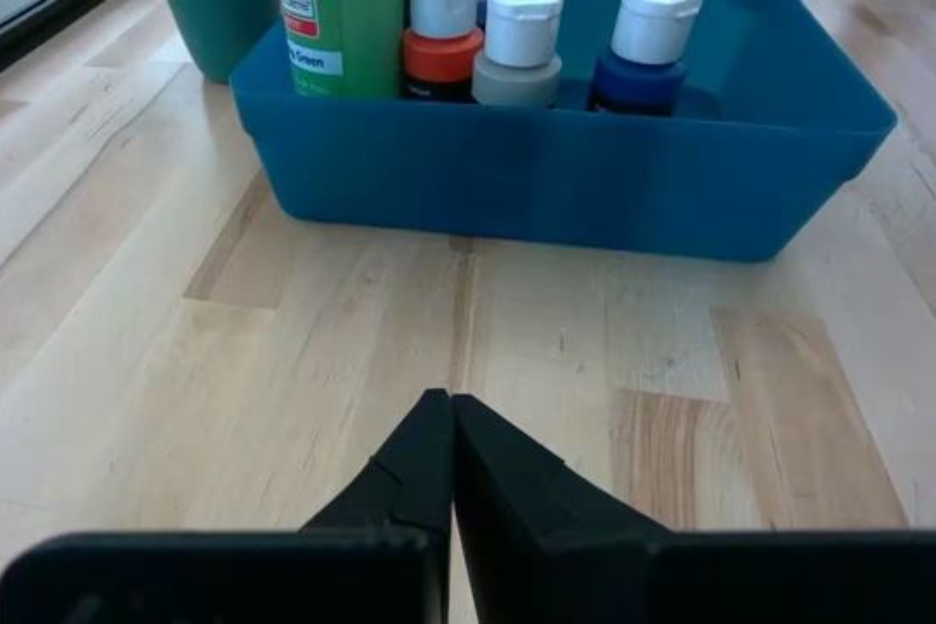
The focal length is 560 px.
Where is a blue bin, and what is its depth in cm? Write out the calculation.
Location: (702, 182)
Edges: (247, 130), (890, 130)
Apparent size = 890 - 247 = 643 px
Physical size ≈ 23.7 cm
Depth = focal length × physical size / apparent size = 560 × 23.7 / 643 = 20.6 cm
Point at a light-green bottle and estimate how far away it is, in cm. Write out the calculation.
Location: (342, 32)
Edges: (290, 49), (399, 49)
Apparent size = 399 - 290 = 109 px
Physical size ≈ 4.4 cm
Depth = focal length × physical size / apparent size = 560 × 4.4 / 109 = 22.6 cm
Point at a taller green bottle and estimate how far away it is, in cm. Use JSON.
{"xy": [217, 45], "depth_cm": 36.1}
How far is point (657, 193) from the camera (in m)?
0.22
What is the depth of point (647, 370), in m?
0.21
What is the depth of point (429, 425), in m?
0.09
